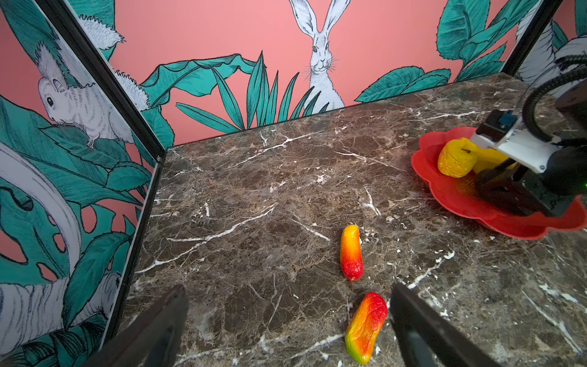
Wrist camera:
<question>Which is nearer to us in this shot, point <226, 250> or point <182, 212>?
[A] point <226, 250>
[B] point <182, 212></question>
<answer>[A]</answer>
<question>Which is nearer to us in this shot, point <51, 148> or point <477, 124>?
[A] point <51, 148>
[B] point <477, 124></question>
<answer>[A]</answer>
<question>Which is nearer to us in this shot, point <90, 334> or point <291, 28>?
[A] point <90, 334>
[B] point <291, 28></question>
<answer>[A]</answer>
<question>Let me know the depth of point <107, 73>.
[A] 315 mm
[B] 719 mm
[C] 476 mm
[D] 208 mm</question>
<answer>[C]</answer>
